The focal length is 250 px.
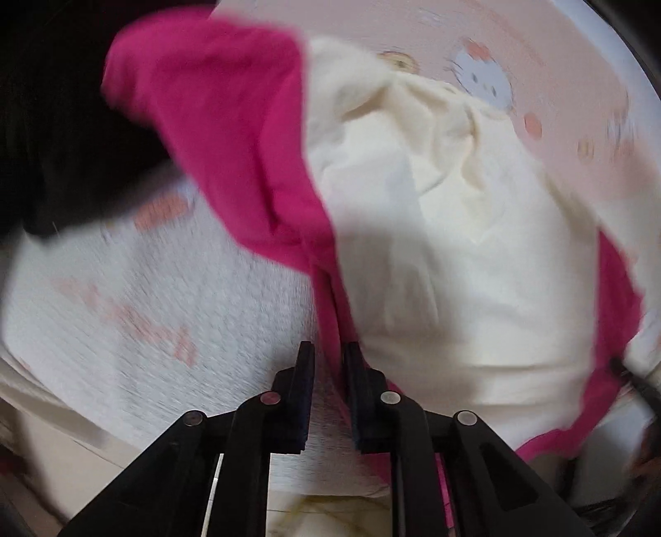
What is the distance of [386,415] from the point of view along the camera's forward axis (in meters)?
0.07

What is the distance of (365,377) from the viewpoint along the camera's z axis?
8.4 centimetres

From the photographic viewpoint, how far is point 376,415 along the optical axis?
7.0cm
